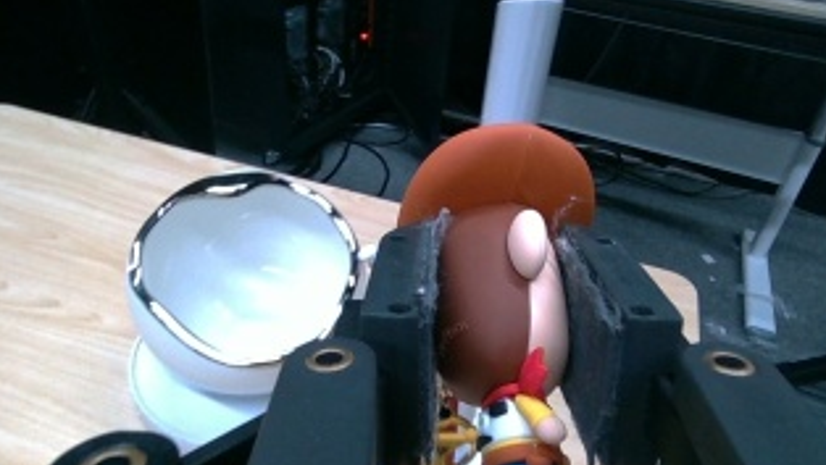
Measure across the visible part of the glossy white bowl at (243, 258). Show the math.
True span ≈ 12.8 cm
Edges: (157, 357), (319, 195)
Span in pixels = √((319 - 157)² + (357 - 195)²) = 229 px
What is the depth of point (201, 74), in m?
1.429
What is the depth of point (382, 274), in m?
0.086
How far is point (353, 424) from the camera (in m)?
0.061
